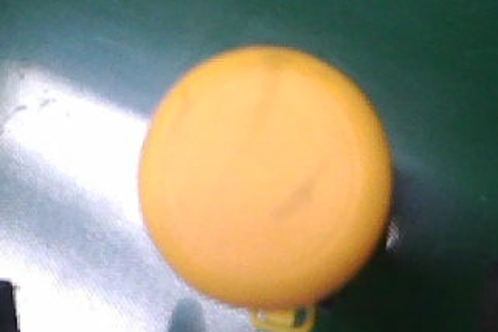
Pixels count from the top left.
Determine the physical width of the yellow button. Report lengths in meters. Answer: The yellow button is approximately 0.034 metres in width.
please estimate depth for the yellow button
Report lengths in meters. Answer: The z-distance from the camera to the yellow button is 0.100 metres.
